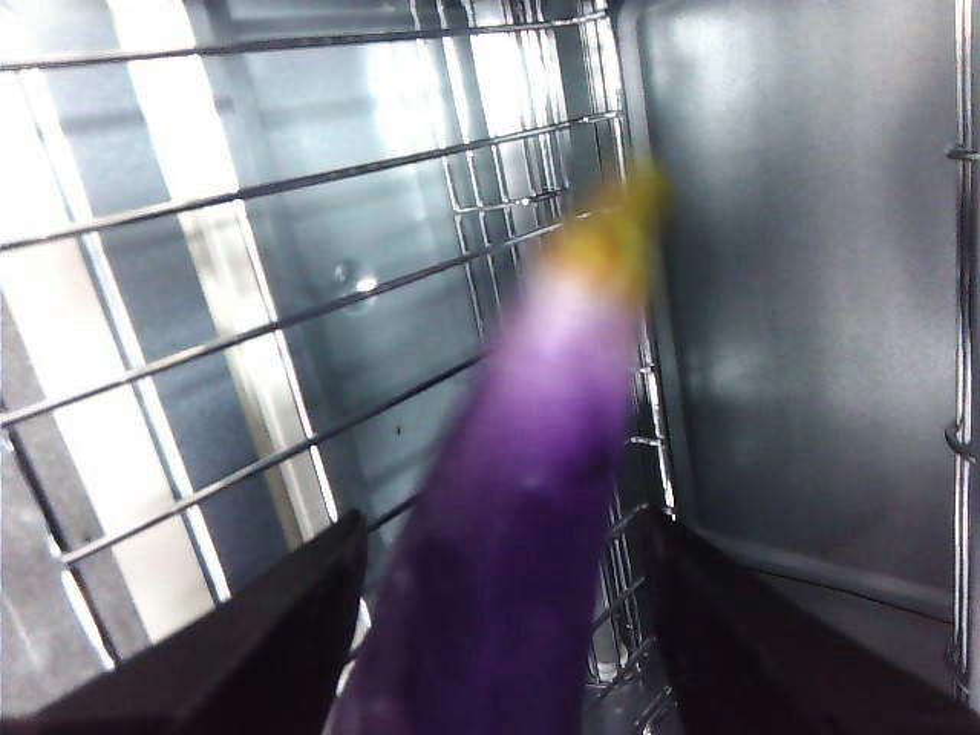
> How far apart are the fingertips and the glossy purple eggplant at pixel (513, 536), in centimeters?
0.2 cm
